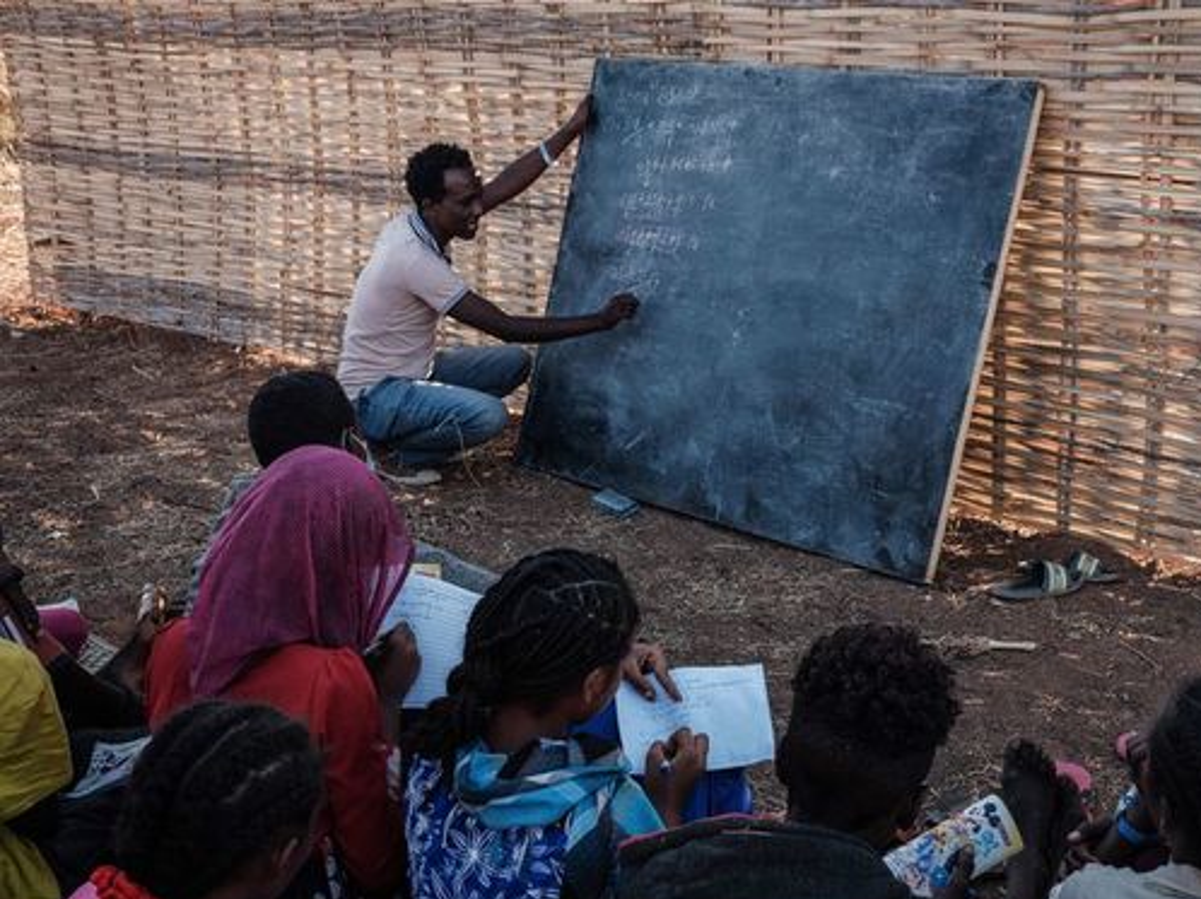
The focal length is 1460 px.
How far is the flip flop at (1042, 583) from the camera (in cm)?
516.4
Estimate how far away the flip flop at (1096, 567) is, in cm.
523.8
